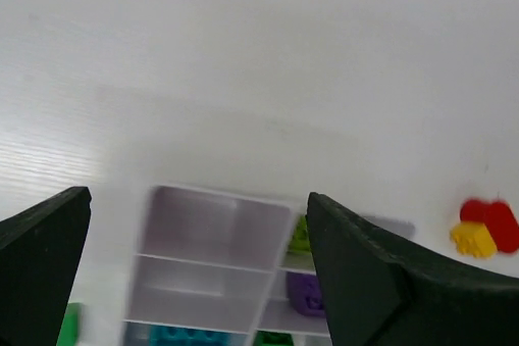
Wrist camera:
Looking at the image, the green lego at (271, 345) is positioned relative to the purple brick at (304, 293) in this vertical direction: down.
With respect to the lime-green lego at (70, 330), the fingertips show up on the right side of the frame.
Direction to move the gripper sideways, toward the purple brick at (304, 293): right.
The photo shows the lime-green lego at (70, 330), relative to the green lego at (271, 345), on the left.
